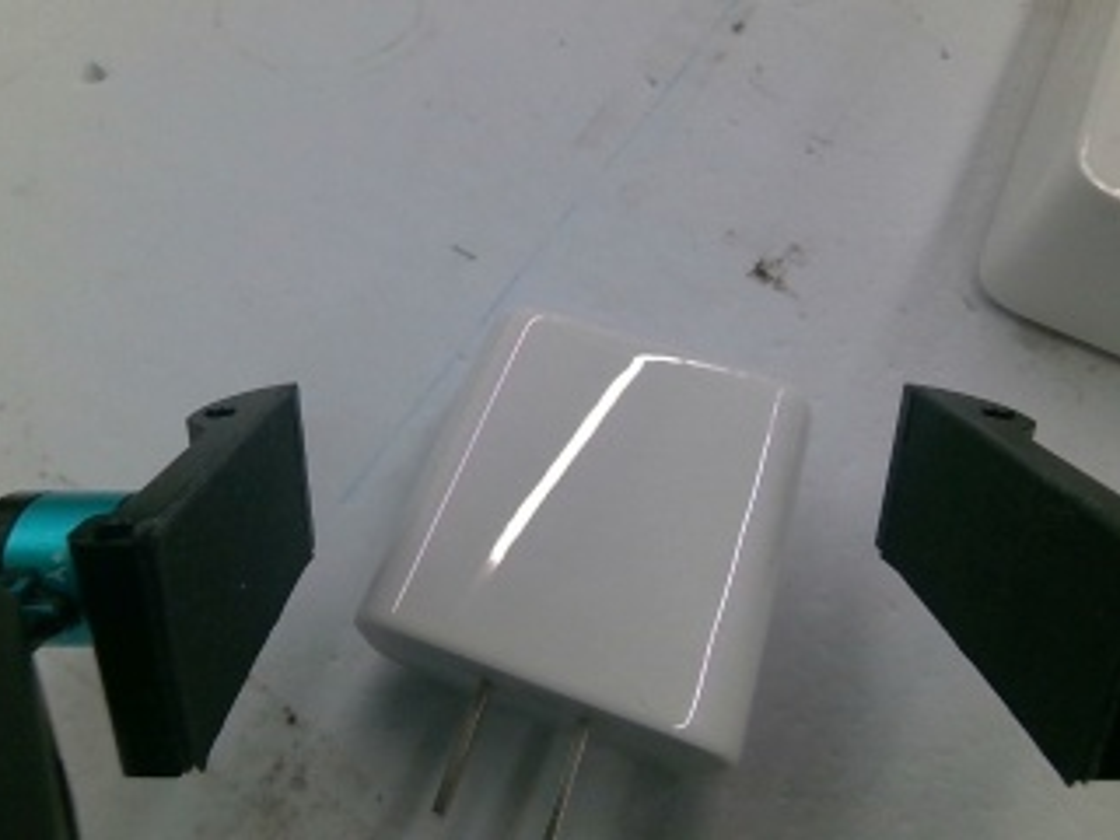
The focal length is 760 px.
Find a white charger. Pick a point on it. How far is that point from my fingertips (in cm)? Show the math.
Where the fingertips would meet: at (598, 462), depth ≈ 11.2 cm
White charger: at (593, 533), depth ≈ 9.2 cm
Forward = object depth - fingertip depth = 9.2 - 11.2 = -2.0 cm
Right of the fingertips ≈ -0.2 cm
Down from the fingertips ≈ 0.7 cm
Total distance = sqrt(forward^2 + right^2 + down^2) = sqrt((-2.0)^2 + (-0.2)^2 + 0.7^2) = 2.1 cm
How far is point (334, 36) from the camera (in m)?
0.18
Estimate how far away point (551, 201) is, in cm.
15.5
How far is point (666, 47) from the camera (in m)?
0.18
